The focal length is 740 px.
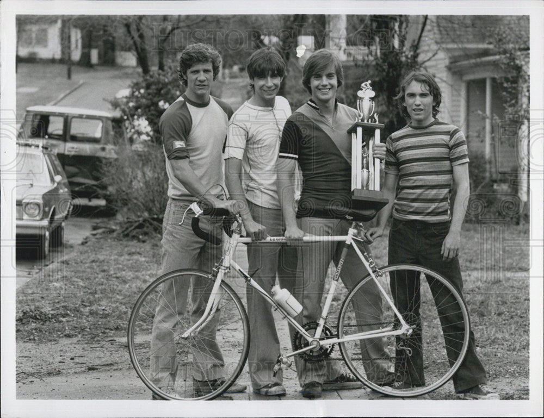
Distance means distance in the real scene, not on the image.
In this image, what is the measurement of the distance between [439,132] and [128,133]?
733 cm

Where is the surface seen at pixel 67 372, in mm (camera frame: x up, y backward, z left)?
(-1097, -4949, 1373)

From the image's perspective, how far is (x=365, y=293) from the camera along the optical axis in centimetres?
441

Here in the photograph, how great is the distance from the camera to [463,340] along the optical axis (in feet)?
14.2

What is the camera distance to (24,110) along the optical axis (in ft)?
44.9

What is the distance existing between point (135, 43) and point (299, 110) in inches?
353

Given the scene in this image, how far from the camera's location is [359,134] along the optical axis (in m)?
4.23

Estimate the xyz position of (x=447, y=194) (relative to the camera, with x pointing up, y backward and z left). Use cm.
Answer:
(9, -437, -104)

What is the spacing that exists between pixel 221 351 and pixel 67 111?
350 inches

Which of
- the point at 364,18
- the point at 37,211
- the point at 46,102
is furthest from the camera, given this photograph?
the point at 46,102

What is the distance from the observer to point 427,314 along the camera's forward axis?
6496mm

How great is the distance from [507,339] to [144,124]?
6.54m

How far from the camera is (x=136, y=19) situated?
12133 mm

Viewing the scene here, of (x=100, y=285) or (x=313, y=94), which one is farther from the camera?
(x=100, y=285)

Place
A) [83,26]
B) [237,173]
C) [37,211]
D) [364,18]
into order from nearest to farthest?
[237,173], [37,211], [364,18], [83,26]

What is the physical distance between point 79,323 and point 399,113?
16.6 ft

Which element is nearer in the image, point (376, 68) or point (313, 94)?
point (313, 94)

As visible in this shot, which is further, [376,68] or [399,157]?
[376,68]

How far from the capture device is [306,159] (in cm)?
434

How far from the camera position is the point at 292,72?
11453mm

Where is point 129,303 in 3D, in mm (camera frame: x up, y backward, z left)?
(-886, -6891, 1331)

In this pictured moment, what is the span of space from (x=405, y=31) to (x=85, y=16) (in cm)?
581

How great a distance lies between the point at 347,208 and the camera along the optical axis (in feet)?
14.2
